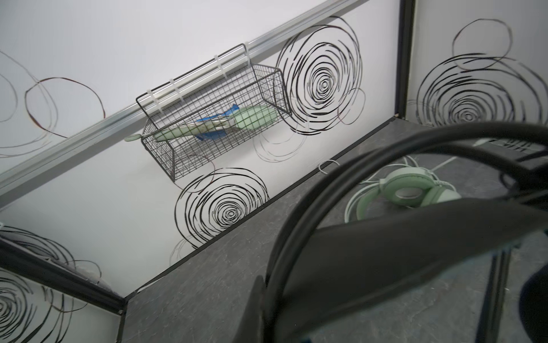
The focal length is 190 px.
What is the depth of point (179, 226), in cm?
61.8
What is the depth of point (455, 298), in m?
0.338
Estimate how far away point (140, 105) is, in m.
0.398
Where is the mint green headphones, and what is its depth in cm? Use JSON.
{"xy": [411, 187], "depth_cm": 43.7}
